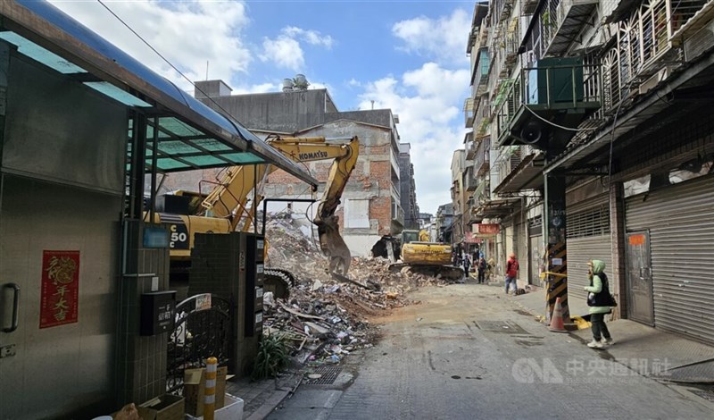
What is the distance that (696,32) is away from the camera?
6.83 metres

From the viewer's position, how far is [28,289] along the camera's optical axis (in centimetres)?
345

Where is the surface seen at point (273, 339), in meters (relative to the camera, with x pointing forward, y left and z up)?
(7.36, 1.36, -2.10)

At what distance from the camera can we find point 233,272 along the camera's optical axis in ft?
21.5

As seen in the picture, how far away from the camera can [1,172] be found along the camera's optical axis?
3.23 metres

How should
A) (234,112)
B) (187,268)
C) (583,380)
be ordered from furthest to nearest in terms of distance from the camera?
(234,112) → (187,268) → (583,380)

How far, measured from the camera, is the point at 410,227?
6856cm

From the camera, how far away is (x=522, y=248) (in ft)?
78.1

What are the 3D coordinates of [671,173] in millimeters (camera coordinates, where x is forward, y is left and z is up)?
(8695, -6041, 694)

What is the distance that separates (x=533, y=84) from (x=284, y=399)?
8.97m

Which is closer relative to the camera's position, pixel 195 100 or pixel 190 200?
pixel 195 100

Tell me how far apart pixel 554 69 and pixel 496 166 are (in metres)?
17.2

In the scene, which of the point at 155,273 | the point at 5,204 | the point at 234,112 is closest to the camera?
the point at 5,204

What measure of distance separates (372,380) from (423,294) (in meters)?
14.1

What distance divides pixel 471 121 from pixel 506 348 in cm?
3854

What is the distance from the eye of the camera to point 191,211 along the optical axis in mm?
11945

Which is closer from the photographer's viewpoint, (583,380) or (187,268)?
(583,380)

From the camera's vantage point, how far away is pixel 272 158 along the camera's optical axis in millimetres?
6449

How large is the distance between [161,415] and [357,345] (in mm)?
5575

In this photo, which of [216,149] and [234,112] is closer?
[216,149]

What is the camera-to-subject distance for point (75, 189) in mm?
3947

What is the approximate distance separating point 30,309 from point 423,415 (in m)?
4.00

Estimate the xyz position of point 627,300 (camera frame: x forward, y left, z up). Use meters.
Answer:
(10.75, -6.43, -2.15)
